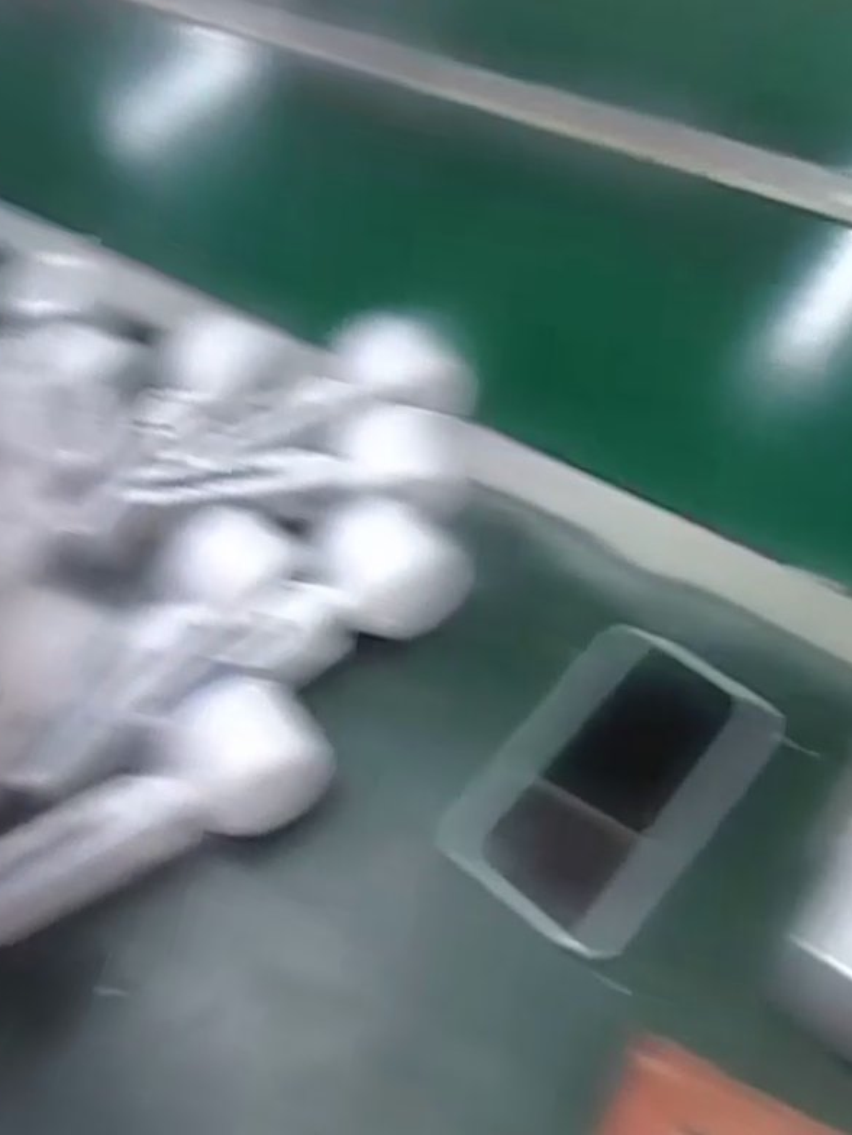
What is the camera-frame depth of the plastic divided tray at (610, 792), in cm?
44.2
